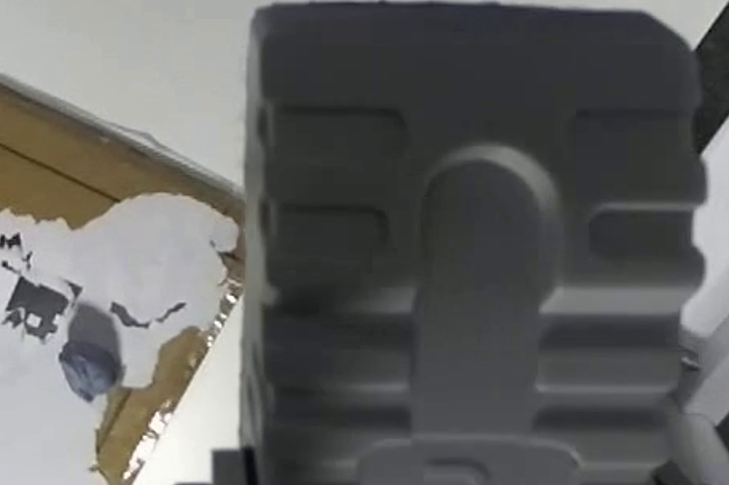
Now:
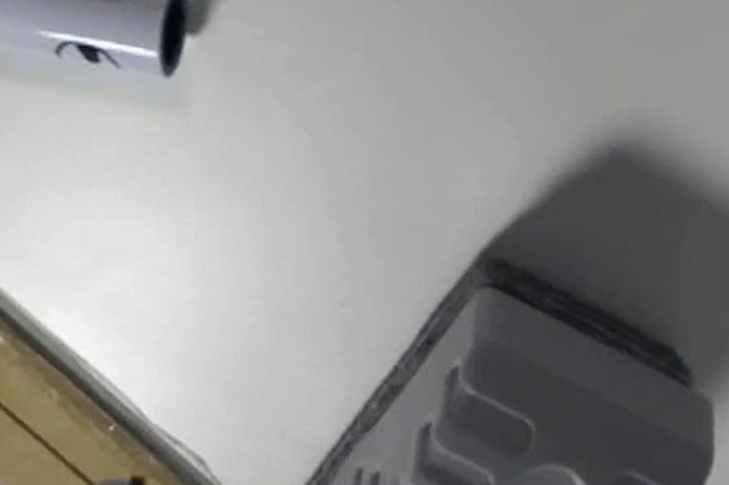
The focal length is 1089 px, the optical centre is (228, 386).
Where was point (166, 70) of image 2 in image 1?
out of view
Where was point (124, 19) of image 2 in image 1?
out of view
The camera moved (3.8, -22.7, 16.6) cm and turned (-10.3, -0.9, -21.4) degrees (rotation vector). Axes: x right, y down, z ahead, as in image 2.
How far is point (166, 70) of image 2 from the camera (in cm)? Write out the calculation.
Same point in image 1: out of view, so can't triangulate
Estimated depth ≈ 22.1 cm
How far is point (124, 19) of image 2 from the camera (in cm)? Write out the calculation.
Same point in image 1: out of view, so can't triangulate
Estimated depth ≈ 21.3 cm
